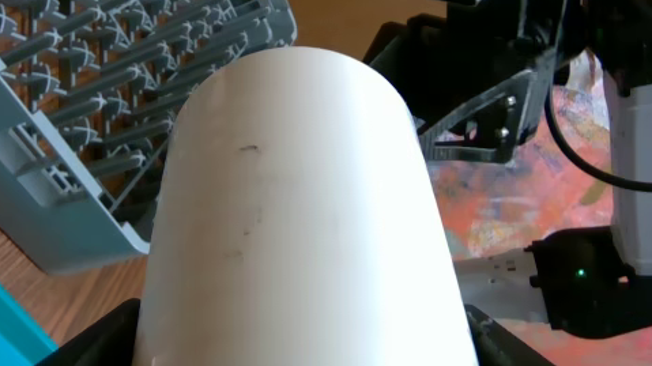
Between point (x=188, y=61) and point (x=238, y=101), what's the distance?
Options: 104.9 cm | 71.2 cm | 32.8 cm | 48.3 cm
48.3 cm
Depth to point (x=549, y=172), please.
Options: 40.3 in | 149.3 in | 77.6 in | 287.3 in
40.3 in
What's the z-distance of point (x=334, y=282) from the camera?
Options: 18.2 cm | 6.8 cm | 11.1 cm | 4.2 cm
6.8 cm
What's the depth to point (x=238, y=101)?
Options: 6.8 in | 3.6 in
3.6 in
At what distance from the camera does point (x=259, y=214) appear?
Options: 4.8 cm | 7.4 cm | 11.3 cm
7.4 cm
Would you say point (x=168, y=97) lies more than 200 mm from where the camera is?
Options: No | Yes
Yes
